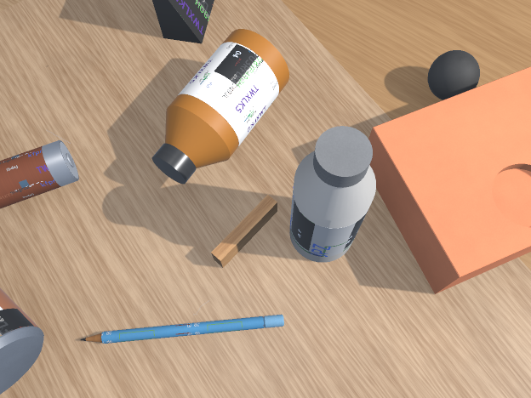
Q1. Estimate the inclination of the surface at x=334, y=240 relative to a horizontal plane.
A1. 90 degrees

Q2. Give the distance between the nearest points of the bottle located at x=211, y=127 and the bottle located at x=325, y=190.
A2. 0.061 m

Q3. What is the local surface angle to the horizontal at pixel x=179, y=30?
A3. 90 degrees

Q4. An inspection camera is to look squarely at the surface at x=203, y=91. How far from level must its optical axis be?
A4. 83 degrees

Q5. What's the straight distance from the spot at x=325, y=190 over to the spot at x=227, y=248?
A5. 0.106 m

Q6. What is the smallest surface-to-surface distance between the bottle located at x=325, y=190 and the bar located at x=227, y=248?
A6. 0.013 m

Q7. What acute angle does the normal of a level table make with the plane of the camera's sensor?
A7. 66 degrees

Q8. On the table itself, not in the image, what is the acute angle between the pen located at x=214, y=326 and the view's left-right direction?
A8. 5 degrees

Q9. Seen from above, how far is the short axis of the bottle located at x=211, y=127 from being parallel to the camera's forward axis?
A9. 56 degrees

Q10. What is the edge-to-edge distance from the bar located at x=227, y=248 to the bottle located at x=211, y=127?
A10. 0.041 m

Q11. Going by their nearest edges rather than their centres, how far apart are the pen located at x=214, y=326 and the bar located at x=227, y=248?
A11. 0.039 m

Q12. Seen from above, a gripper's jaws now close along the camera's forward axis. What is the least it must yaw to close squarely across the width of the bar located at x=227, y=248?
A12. 48 degrees

